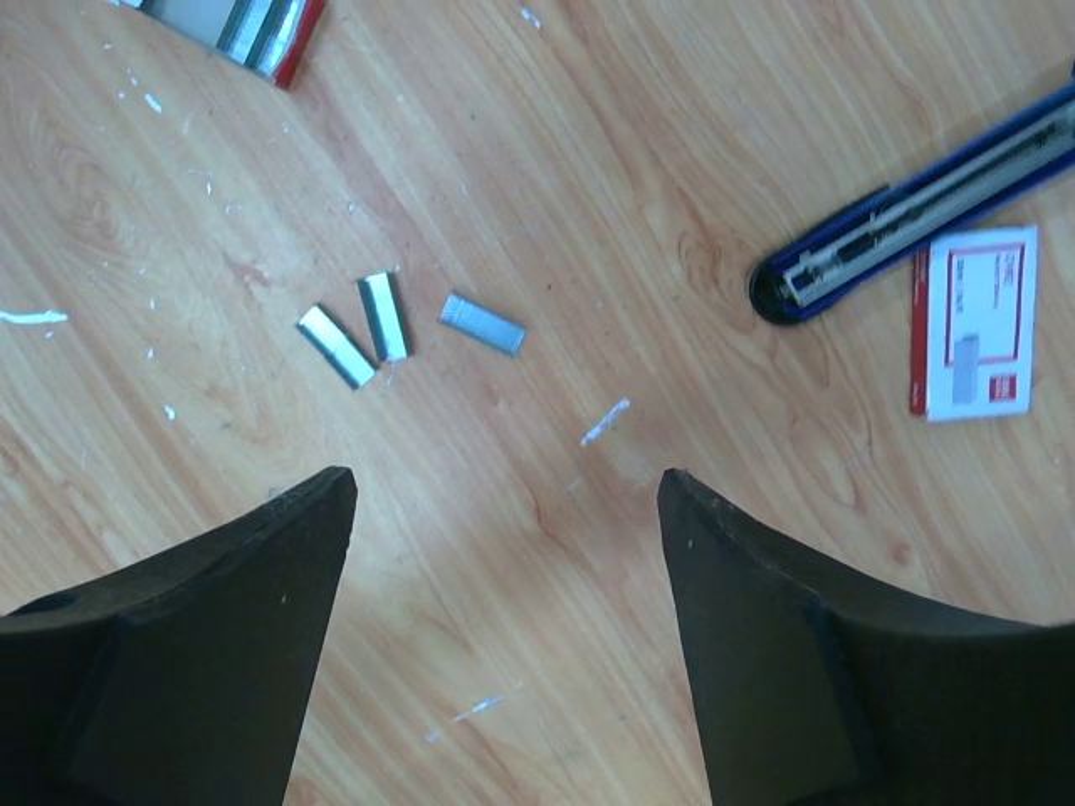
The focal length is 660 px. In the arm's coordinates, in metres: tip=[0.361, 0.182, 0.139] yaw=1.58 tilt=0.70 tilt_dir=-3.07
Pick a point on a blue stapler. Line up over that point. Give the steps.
Blue stapler: pixel (882, 227)
Spot straight below the gripper: (532, 396)
Error right in the picture ≈ 0.122 m
Error up in the picture ≈ 0.065 m
Picture right, in the arm's axes = (cos(yaw), sin(yaw)) = (cos(1.58), sin(1.58)) = (-0.009, 1.000)
Picture up, in the arm's axes = (-sin(yaw), cos(yaw)) = (-1.000, -0.009)
Move = error right × picture right + error up × picture up = 0.122 × (-0.009, 1.000) + 0.065 × (-1.000, -0.009) = (-0.066, 0.121) m
Target = tip + move = (0.361, 0.182) + (-0.066, 0.121) = (0.295, 0.303) m
Length of the move = √((-0.066)² + 0.121²) = 0.138 m
Lined up already (within 0.02 m)? 0.138 ≥ 0.02, so no
